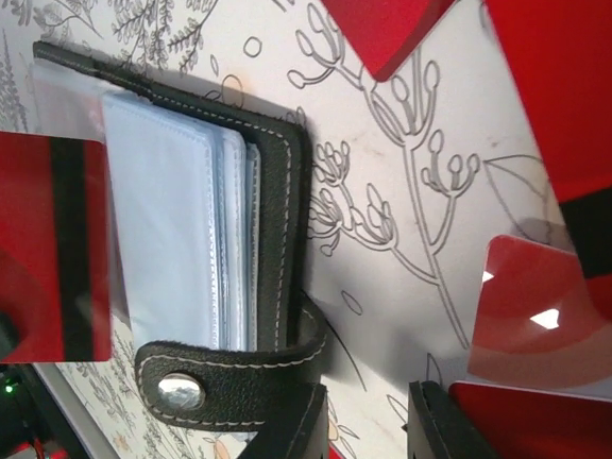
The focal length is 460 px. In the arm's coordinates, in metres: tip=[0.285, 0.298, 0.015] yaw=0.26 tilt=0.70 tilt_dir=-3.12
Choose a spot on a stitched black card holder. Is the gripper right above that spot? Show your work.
Stitched black card holder: at (245, 380)
Spot straight below the gripper: (396, 389)
Gap right in the image ≈ -0.019 m
Gap up in the image ≈ 0.008 m
Image right, in the arm's axes = (cos(yaw), sin(yaw)) = (cos(0.26), sin(0.26)) = (0.966, 0.257)
Image up, in the arm's axes = (-sin(yaw), cos(yaw)) = (-0.257, 0.966)
Move = gap right * image right + gap up * image up = -0.019 * (0.966, 0.257) + 0.008 * (-0.257, 0.966) = (-0.020, 0.003) m
Goal = tip + move = (0.285, 0.298) + (-0.020, 0.003) = (0.265, 0.301) m
Length of the move = sqrt((-0.020)^2 + 0.003^2) = 0.02022 m
Lined up (within 0.02 m)? 0.02022 >= 0.02, so no
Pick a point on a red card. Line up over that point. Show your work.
Red card: at (14, 184)
Spot straight below the gripper: (396, 389)
Gap right in the image ≈ -0.135 m
Gap up in the image ≈ 0.038 m
Image right, in the arm's axes = (cos(yaw), sin(yaw)) = (cos(0.26), sin(0.26)) = (0.966, 0.257)
Image up, in the arm's axes = (-sin(yaw), cos(yaw)) = (-0.257, 0.966)
Move = gap right * image right + gap up * image up = -0.135 * (0.966, 0.257) + 0.038 * (-0.257, 0.966) = (-0.140, 0.002) m
Goal = tip + move = (0.285, 0.298) + (-0.140, 0.002) = (0.145, 0.300) m
Length of the move = sqrt((-0.140)^2 + 0.002^2) = 0.140 m
Lined up to begin with (within 0.02 m)? 0.140 >= 0.02, so no
